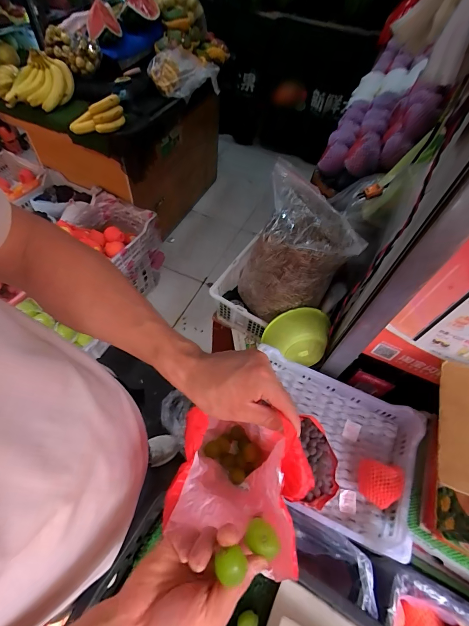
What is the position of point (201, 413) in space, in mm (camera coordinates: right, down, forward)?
(-36, 110, 336)

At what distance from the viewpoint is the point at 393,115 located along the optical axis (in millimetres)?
1052

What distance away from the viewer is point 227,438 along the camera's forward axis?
594 mm

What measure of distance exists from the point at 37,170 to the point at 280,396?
2.065 m

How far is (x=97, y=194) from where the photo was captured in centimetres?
168.6

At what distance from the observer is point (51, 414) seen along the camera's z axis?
0.266m

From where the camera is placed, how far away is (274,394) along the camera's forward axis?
29.9 centimetres

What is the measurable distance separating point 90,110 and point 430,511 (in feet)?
5.709

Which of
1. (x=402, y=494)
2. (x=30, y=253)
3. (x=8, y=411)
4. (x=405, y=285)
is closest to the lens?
(x=8, y=411)

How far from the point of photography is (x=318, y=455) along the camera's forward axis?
0.696m

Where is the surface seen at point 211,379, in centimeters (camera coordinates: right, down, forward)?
(-2.3, 6.6, 30.6)

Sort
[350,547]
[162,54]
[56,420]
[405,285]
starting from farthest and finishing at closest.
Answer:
1. [162,54]
2. [350,547]
3. [405,285]
4. [56,420]

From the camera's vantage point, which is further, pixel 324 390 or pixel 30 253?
pixel 324 390

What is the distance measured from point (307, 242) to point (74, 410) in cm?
61.4

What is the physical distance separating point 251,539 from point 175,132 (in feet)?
6.496

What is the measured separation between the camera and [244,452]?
0.574 metres

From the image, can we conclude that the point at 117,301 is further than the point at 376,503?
No

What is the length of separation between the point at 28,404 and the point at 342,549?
68.6cm

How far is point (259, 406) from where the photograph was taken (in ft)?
1.016

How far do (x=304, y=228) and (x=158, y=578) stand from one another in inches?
27.96

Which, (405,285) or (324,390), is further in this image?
(324,390)

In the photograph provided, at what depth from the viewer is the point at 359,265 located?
911 millimetres

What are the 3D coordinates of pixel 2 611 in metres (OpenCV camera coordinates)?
(-0.196, 0.251, 0.258)
